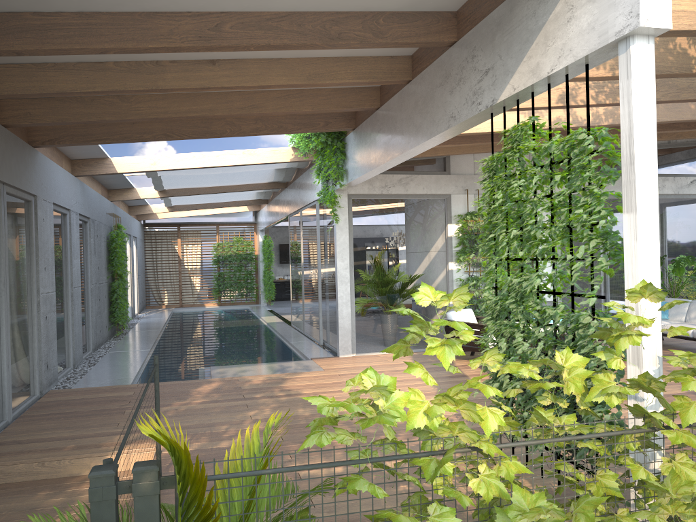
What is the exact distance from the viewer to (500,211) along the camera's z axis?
457 cm

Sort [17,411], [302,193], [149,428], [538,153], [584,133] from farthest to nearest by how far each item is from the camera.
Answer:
1. [302,193]
2. [17,411]
3. [538,153]
4. [584,133]
5. [149,428]

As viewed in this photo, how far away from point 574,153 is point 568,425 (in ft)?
6.23

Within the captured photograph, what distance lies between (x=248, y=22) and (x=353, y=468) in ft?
11.6

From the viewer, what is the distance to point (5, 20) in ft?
14.1

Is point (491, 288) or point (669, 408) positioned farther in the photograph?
point (491, 288)

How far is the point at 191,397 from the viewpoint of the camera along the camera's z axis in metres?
7.14

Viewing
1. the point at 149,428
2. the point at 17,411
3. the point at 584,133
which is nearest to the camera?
the point at 149,428

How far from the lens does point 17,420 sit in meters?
6.27

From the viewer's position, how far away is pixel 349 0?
4693mm

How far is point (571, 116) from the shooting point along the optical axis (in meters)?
8.28

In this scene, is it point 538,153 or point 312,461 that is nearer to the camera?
point 538,153

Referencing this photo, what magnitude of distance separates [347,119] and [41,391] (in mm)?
5298

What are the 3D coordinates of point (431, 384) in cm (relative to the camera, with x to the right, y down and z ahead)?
(31, 45, 220)

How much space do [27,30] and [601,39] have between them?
386 cm

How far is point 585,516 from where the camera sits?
1866 millimetres

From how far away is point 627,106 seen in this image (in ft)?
10.4

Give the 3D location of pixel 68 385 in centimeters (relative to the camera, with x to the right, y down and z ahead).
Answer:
(-376, 167, 813)

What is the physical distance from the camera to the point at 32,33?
4344 millimetres

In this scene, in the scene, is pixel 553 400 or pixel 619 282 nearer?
pixel 553 400

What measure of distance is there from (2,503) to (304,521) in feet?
11.0

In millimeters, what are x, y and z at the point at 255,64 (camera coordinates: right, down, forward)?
(-893, -1909, 5847)

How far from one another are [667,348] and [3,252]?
9556mm
